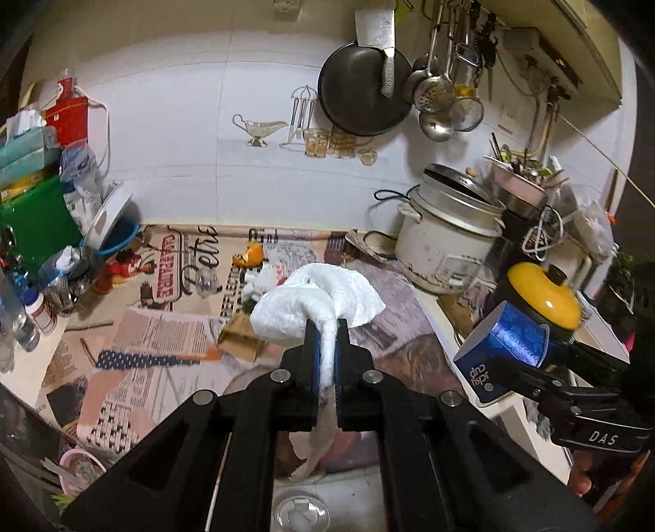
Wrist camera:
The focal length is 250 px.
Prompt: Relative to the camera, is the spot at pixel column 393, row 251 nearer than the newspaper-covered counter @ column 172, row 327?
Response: no

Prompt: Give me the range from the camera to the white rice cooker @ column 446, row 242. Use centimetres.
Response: Somewhere near 51.1 cm.

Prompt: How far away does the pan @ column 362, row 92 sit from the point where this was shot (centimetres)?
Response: About 43.9 cm.

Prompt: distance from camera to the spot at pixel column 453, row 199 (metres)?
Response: That's 0.474 m.

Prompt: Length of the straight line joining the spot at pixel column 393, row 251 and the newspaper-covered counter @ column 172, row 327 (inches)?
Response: Approximately 23.4 in.

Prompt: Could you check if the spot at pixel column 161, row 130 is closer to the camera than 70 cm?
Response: yes

